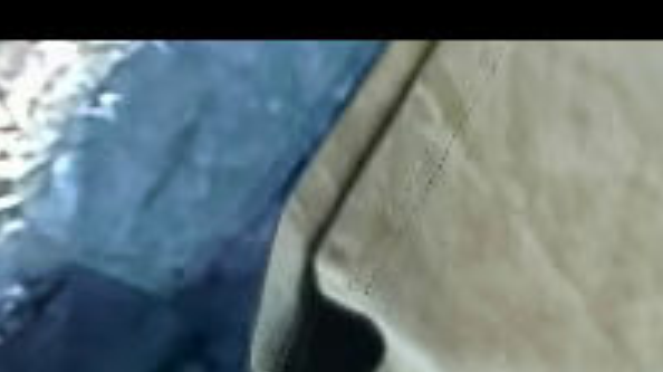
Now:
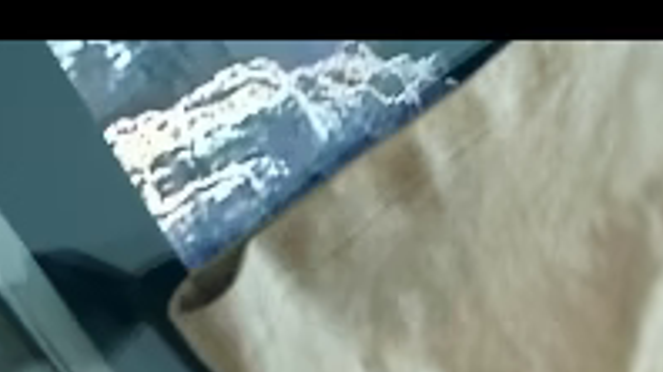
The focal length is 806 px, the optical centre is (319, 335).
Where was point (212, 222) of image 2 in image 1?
moved
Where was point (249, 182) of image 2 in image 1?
moved
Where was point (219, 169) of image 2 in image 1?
moved
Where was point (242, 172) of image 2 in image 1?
moved
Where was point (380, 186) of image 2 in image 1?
moved
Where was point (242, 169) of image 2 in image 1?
moved
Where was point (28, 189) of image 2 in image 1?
out of view
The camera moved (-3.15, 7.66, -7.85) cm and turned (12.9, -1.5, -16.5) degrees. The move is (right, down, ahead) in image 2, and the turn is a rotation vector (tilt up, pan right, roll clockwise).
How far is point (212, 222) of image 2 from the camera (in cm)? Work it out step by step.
Same point in image 1: it moved, so can't triangulate
Depth by eye ≈ 23.4 cm
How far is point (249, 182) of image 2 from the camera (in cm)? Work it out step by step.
Same point in image 1: it moved, so can't triangulate
Depth by eye ≈ 23.7 cm
